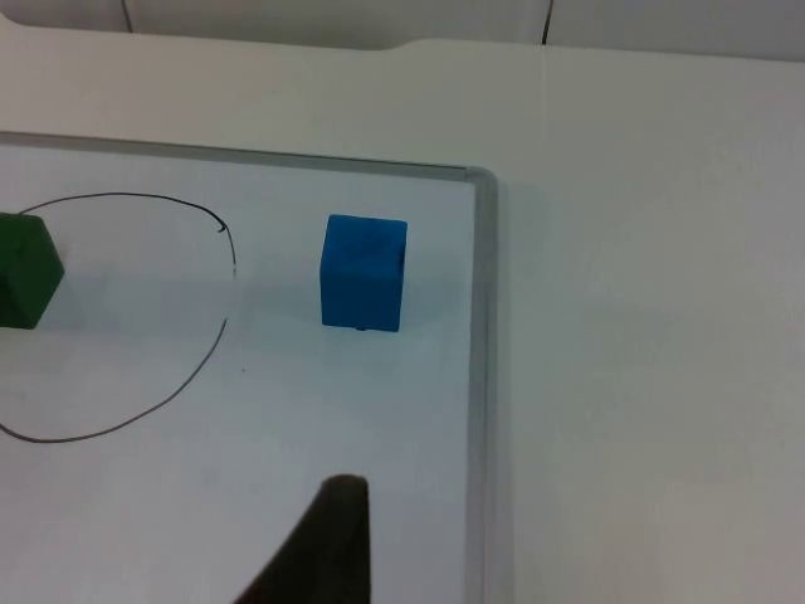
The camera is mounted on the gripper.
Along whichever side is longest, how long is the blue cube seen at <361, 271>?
2.7 inches, roughly.
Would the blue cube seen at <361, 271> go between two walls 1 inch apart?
No.
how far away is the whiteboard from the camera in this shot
Somewhere near 15.6 inches.
